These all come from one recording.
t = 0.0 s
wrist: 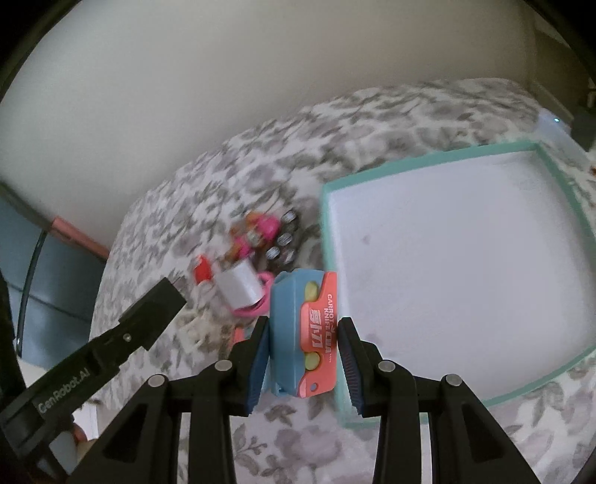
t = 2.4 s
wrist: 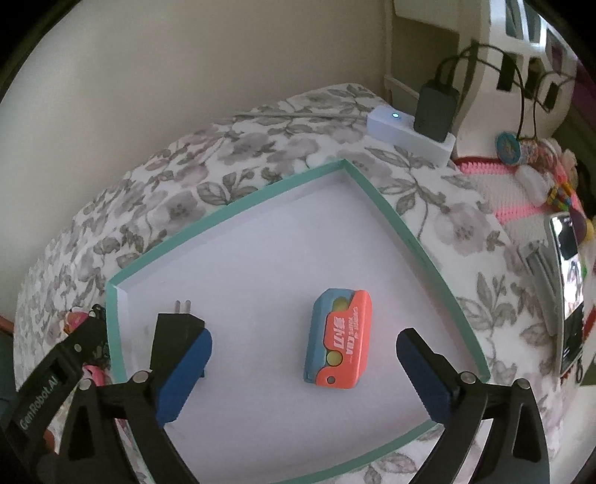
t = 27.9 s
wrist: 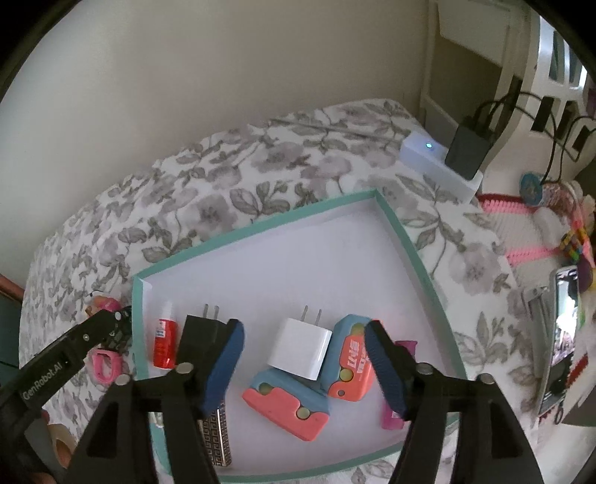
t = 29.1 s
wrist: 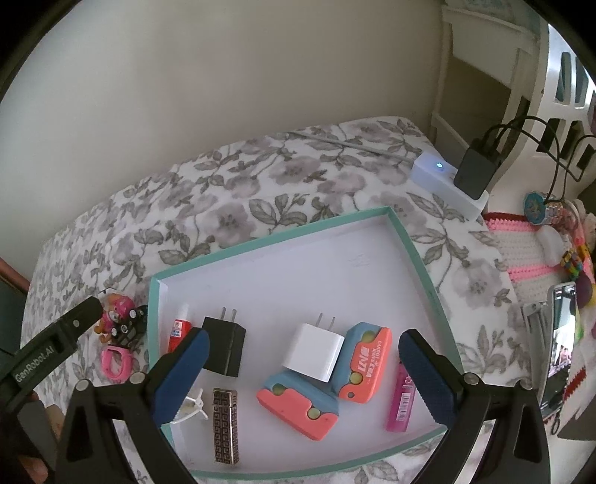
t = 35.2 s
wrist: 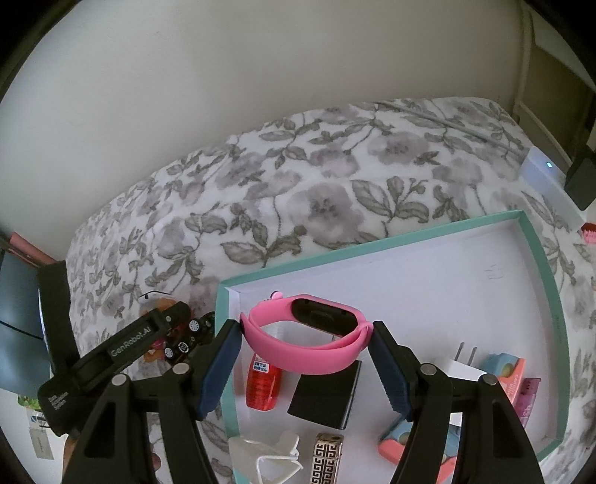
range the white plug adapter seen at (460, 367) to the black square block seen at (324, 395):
9.3 cm
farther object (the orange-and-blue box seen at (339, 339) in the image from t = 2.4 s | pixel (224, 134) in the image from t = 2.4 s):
pixel (224, 134) in the image from t = 2.4 s
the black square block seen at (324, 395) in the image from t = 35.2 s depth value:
13.2 cm
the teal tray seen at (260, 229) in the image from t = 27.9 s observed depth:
22.2 cm
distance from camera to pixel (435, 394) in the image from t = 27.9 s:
5.6 cm
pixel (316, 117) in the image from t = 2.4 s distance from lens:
28.9 cm
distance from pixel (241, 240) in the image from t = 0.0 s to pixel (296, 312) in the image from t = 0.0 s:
16.5 cm
